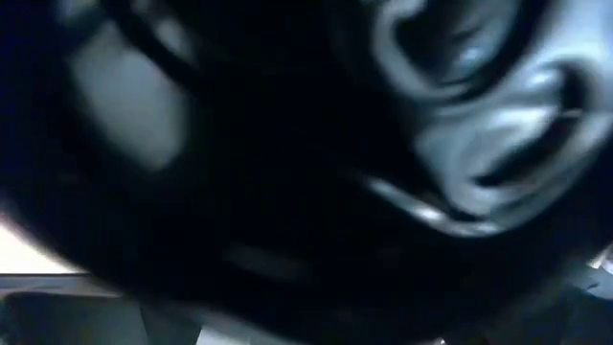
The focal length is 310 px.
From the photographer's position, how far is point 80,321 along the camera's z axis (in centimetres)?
4.7

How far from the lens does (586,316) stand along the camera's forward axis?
0.190 feet

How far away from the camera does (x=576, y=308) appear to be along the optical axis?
6.1cm

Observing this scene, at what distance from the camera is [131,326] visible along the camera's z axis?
0.06m

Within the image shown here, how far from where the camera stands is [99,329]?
50 mm

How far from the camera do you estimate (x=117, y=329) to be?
0.05 metres
